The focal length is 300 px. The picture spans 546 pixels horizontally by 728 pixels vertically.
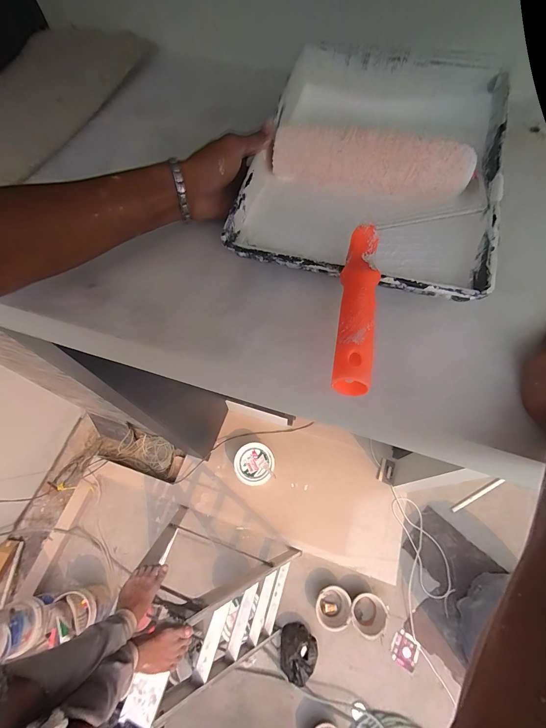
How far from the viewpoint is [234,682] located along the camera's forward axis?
1.92m

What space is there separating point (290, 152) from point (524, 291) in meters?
0.33

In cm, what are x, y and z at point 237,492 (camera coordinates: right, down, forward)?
(-29.0, 104.9, 246.1)

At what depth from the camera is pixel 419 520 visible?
2362mm

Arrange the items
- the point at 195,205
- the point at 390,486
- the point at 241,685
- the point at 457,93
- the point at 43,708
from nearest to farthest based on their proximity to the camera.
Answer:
the point at 195,205 → the point at 457,93 → the point at 43,708 → the point at 241,685 → the point at 390,486

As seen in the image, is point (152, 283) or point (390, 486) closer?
point (152, 283)

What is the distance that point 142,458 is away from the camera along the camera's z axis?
2574mm

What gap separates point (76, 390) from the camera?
1.97 m

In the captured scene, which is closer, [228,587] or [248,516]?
[228,587]

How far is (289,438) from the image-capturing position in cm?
264.0

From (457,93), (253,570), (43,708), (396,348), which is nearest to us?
(396,348)

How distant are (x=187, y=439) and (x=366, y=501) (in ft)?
5.26

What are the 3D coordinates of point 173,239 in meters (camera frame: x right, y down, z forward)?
(-0.122, -0.153, 0.370)

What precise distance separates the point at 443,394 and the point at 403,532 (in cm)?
254.7

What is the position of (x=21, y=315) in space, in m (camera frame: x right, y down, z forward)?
(-0.284, -0.055, 0.341)

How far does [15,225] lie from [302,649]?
8.516 ft

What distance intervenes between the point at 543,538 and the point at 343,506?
2.56 m

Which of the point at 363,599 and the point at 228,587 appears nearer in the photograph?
the point at 228,587

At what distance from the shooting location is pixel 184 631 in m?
0.88

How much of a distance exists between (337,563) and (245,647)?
948 millimetres

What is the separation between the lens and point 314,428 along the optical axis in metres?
2.65

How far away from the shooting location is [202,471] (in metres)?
2.44

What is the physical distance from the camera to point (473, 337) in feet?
1.03
